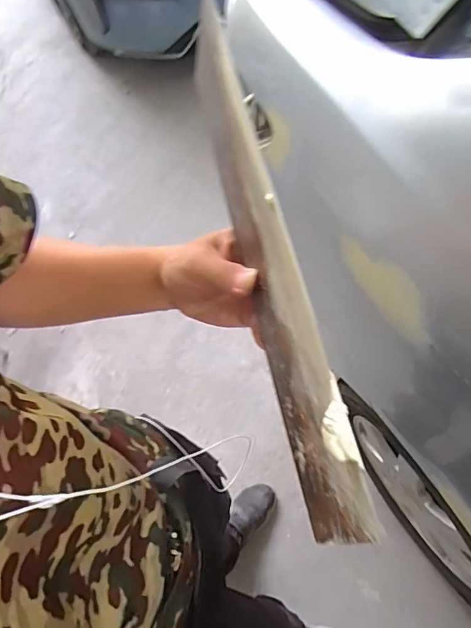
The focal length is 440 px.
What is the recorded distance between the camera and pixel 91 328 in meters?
1.60

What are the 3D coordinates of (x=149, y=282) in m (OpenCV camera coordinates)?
(-0.069, -0.028, 0.375)

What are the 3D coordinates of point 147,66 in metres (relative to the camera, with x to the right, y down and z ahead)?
(-0.394, -1.149, 1.979)

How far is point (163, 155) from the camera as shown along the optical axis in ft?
6.30

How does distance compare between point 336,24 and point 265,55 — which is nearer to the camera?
point 336,24

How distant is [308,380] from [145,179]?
74.42 inches

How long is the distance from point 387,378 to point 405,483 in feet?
1.61

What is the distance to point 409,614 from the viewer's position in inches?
42.57

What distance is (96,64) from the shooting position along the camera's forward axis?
217.3cm

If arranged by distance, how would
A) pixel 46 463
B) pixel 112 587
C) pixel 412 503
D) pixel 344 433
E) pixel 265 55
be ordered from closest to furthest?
pixel 344 433 → pixel 46 463 → pixel 112 587 → pixel 265 55 → pixel 412 503

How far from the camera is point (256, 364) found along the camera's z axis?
1461mm

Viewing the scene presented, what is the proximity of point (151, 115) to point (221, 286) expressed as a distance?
2.08 m

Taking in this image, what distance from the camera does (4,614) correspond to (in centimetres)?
26.6

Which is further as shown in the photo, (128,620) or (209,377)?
(209,377)

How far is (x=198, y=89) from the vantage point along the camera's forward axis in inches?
14.51

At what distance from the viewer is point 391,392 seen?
59.5cm

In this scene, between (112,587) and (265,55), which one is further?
(265,55)

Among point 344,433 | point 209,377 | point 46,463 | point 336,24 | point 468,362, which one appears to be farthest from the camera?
point 209,377

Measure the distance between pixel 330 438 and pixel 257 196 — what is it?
0.15 metres

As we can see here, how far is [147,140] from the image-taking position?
194.0cm

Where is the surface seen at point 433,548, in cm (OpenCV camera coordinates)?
(46.7, 54.1, 103.0)

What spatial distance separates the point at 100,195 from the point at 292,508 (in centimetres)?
154.4

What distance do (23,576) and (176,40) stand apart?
205.1cm
